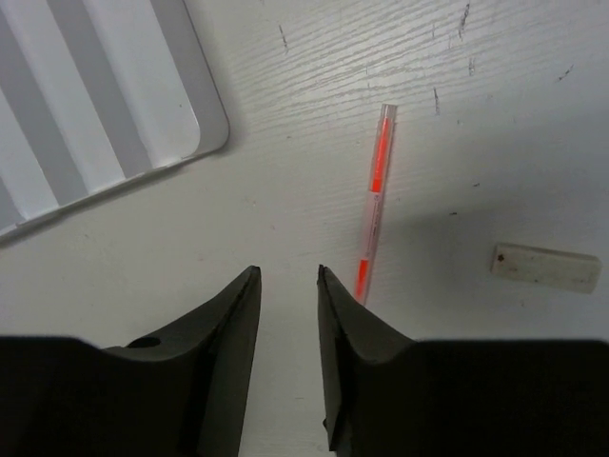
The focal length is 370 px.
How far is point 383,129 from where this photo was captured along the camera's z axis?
0.232m

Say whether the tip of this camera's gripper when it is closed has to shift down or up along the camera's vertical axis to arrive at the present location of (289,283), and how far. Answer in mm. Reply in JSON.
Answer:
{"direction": "down", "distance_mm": 22}

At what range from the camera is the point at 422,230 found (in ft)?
0.804

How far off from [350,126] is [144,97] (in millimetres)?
161

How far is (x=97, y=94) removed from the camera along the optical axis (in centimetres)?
27.6

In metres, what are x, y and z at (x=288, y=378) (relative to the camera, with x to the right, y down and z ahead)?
(-0.014, 0.127, 0.327)

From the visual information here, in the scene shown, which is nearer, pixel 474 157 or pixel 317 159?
pixel 474 157

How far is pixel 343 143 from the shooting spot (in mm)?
244

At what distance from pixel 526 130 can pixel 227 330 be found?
0.202 m

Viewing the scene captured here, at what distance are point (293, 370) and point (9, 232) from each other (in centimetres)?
28.9

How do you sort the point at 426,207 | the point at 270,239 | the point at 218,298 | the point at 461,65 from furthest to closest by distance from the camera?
the point at 270,239 > the point at 426,207 > the point at 461,65 > the point at 218,298

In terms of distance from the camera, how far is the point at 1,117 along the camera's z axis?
336 mm

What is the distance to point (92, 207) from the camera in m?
0.341

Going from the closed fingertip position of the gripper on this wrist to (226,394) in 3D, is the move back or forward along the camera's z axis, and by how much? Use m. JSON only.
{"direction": "back", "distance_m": 0.060}

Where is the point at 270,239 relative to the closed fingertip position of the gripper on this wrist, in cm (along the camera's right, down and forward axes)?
(-2.0, -1.3, 13.7)

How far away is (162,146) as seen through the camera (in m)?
0.290

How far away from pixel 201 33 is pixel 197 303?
8.54 inches

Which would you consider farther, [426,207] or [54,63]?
[54,63]

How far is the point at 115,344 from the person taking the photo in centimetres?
39.5

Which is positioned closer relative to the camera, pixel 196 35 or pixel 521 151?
pixel 521 151

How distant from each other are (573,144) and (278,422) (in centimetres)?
32.1

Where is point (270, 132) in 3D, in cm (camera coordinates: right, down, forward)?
(-2.4, -7.0, 25.9)

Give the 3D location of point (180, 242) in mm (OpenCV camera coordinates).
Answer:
(-107, 7, 319)

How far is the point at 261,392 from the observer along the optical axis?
0.344 meters

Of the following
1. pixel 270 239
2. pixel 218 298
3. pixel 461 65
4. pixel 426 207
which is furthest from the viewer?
pixel 270 239

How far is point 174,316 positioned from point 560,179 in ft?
1.057

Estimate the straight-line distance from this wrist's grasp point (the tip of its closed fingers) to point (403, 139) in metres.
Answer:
0.130
